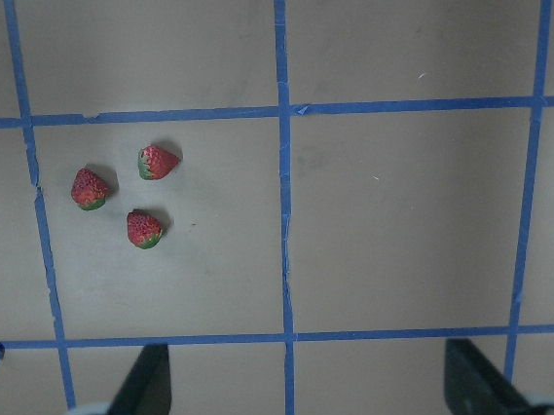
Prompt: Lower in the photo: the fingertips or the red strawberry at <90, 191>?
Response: the fingertips

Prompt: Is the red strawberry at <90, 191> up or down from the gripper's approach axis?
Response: up

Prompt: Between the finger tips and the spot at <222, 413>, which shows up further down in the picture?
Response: the spot at <222, 413>

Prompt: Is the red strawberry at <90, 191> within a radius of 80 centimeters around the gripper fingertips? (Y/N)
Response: Y

